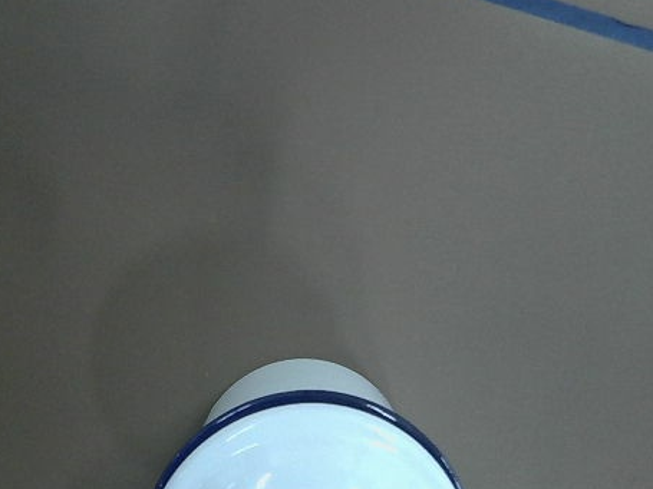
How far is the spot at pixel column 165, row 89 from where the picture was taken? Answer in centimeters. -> 30.8 cm
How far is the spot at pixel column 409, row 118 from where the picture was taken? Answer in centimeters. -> 31.4 cm
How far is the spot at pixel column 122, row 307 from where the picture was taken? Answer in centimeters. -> 30.6 cm
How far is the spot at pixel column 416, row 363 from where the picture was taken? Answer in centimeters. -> 31.5 cm
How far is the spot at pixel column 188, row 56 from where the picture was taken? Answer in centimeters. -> 30.9 cm
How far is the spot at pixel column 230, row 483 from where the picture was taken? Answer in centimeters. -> 19.5 cm
